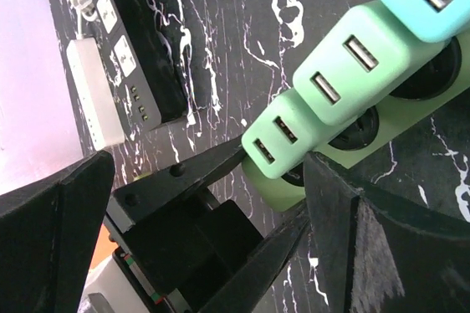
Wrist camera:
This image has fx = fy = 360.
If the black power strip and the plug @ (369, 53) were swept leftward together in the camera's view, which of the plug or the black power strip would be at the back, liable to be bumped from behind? the plug
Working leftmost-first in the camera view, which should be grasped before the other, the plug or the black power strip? the black power strip
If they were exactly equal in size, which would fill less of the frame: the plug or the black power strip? the black power strip
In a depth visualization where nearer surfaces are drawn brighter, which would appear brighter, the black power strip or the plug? the plug
